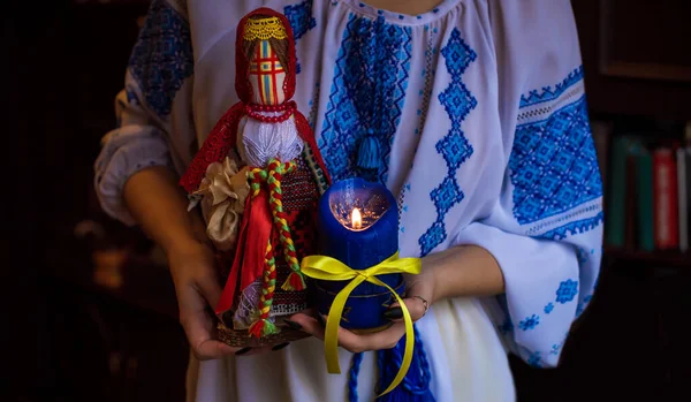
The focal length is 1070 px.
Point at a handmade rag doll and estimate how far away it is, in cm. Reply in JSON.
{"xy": [262, 188], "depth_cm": 93.9}
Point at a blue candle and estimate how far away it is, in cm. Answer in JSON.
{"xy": [358, 248], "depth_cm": 90.7}
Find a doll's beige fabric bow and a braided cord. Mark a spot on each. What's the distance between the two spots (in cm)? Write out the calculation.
Doll's beige fabric bow: pixel (222, 202), depth ~ 95.5 cm
Braided cord: pixel (267, 283), depth ~ 94.6 cm
Gap across the image ~ 8.3 cm
Depth gap = 95.5 - 94.6 = 0.9 cm
Distance = sqrt(gap across the image**2 + depth gap**2) = sqrt(8.3**2 + 0.9**2) = 8.3 cm
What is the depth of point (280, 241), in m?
0.948
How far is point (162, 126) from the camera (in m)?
1.174
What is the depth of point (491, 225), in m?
1.111
